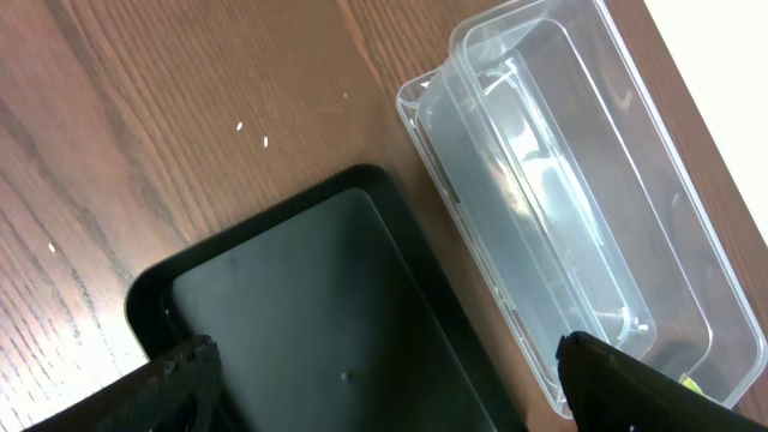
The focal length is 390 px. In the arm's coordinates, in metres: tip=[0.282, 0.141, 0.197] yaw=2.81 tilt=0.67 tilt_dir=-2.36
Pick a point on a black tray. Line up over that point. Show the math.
Black tray: at (311, 313)
Going straight down, the gripper lands at: (293, 297)
Offset right in the image ≈ 0.013 m
Offset up in the image ≈ -0.011 m
Image right, in the arm's axes = (cos(yaw), sin(yaw)) = (cos(2.81), sin(2.81)) = (-0.946, 0.326)
Image up, in the arm's axes = (-sin(yaw), cos(yaw)) = (-0.326, -0.946)
Move = offset right × image right + offset up × image up = 0.013 × (-0.946, 0.326) + (-0.011) × (-0.326, -0.946) = (-0.009, 0.015) m
Target = tip + move = (0.282, 0.141) + (-0.009, 0.015) = (0.273, 0.156) m
Length of the move = √((-0.009)² + 0.015²) = 0.017 m
Lined up to begin with (within 0.02 m)? 0.017 < 0.02, so yes
